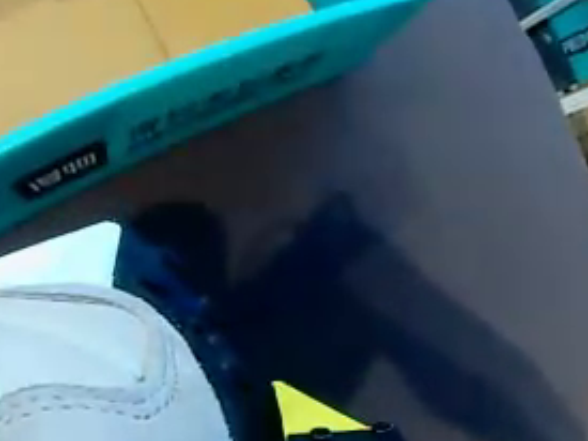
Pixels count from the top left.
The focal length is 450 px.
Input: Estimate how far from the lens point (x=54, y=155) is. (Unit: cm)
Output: ~19.5 centimeters
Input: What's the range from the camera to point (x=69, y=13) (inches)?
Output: ~11.8 inches
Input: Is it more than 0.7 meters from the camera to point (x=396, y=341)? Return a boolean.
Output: False
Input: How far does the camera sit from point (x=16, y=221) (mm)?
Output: ~264 millimeters
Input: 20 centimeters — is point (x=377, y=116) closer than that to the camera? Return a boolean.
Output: False
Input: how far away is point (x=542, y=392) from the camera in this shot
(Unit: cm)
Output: ~44.9 centimeters
